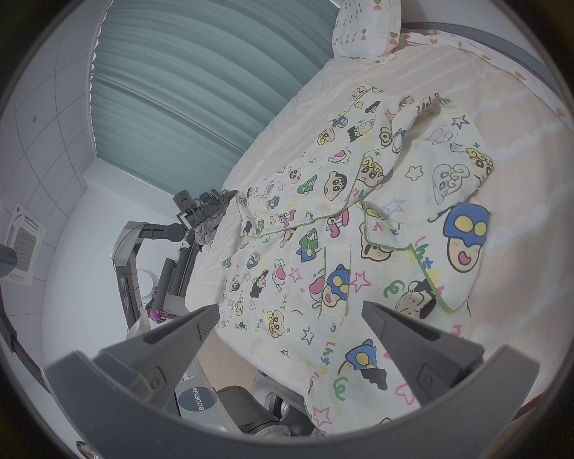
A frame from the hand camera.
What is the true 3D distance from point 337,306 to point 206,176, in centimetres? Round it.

236 centimetres

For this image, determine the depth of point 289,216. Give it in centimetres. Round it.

31 centimetres

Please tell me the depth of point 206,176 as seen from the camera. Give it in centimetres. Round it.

200 centimetres

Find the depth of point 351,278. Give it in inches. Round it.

6 inches

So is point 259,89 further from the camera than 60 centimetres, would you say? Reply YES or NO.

YES

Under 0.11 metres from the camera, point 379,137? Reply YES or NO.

NO

